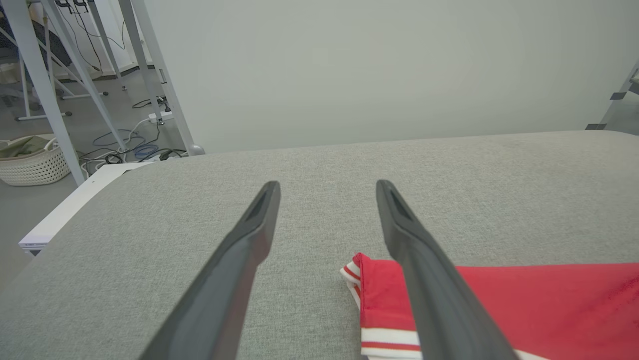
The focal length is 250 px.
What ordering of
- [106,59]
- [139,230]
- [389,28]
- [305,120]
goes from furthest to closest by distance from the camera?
1. [106,59]
2. [305,120]
3. [389,28]
4. [139,230]

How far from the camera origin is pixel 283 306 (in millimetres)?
207

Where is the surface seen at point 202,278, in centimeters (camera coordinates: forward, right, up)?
(6.3, -3.0, -2.8)

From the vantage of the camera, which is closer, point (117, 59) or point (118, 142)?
point (118, 142)

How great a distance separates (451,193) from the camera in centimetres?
30.9

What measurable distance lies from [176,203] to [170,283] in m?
0.126

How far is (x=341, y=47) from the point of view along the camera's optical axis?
0.548 metres

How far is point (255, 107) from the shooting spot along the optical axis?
0.637 meters

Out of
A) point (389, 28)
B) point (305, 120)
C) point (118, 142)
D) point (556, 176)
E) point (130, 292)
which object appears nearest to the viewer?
point (130, 292)

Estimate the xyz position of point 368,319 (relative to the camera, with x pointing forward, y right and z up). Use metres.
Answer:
(0.177, 0.036, -0.109)

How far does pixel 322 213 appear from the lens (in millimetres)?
290

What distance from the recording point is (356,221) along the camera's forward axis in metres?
0.277

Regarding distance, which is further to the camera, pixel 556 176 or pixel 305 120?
pixel 305 120

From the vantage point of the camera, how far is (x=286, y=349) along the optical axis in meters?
0.182

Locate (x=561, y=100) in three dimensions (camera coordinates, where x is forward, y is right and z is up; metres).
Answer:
(0.614, 0.641, 0.188)

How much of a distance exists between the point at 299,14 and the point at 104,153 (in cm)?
128.3

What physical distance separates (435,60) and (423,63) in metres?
0.028

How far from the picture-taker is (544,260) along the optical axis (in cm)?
22.7

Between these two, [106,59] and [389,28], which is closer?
[389,28]

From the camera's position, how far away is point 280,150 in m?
0.442

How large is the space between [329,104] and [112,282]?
1.775 feet

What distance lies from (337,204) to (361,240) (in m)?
0.060

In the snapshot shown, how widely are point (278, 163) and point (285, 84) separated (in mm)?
290
